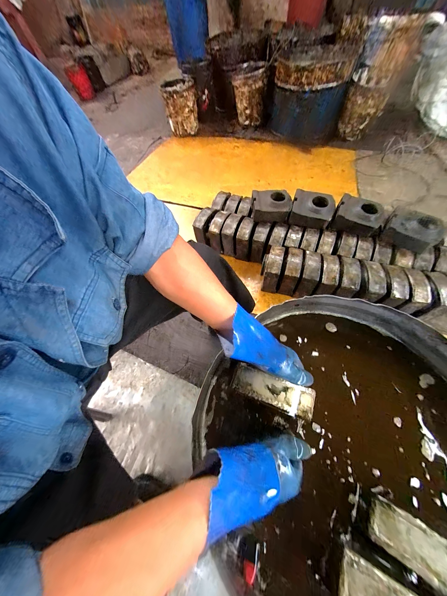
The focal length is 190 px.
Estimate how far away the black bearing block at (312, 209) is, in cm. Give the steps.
Opposite edges: (292, 204), (334, 212)
True size ≈ 20.4 cm
Apparent size = sqrt((334 - 292)^2 + (212 - 204)^2) = 43 px
Distance = focal length * true size / apparent size = 190 * 20.4 / 43 = 90.1 cm
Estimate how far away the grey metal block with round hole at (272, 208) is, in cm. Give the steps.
Opposite edges: (252, 206), (292, 206)
True size ≈ 19.5 cm
Apparent size = 292 - 252 = 40 px
Distance = focal length * true size / apparent size = 190 * 19.5 / 40 = 92.6 cm
